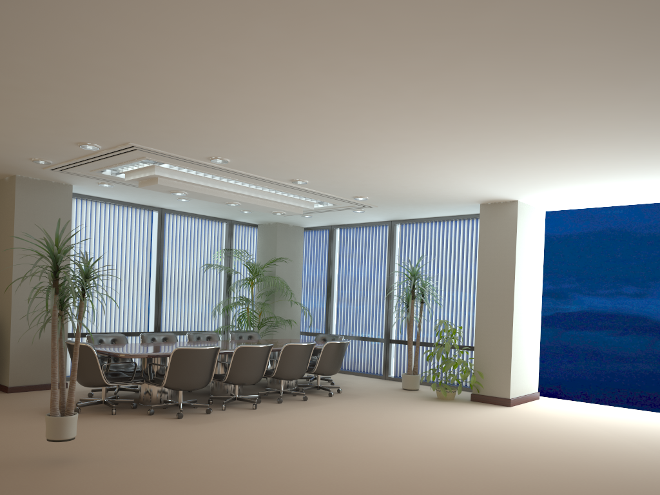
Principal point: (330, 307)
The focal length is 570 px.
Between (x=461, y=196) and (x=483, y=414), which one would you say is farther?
(x=461, y=196)

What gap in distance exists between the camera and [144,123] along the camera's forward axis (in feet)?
17.4

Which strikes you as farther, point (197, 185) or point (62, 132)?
point (197, 185)

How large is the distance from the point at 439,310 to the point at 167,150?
5.32 m

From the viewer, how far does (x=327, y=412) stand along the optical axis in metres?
7.40

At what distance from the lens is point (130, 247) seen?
1011 cm

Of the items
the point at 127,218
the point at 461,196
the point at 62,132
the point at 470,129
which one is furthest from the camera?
the point at 127,218

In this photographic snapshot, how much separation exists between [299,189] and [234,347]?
2422 millimetres

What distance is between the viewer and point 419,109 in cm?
465

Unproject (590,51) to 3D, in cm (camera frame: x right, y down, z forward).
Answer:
(161, -158, 351)

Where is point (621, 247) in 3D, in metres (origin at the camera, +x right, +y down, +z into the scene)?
(16.19, -3.37, 31.55)

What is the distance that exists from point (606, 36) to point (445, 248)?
698cm

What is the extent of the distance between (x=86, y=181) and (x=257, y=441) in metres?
4.87

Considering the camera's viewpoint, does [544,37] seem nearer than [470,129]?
Yes

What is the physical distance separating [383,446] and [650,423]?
13.5 feet

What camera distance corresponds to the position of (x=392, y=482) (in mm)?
4594

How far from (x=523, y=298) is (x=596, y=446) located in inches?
118

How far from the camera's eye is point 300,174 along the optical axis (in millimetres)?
7229

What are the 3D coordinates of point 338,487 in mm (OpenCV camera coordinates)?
(68, 1396, 4417)

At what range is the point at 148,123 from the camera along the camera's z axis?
17.4 feet

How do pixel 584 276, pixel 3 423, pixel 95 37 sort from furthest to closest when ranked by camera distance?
pixel 584 276
pixel 3 423
pixel 95 37

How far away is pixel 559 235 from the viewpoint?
32.6 metres

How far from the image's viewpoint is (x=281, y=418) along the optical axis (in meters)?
6.92
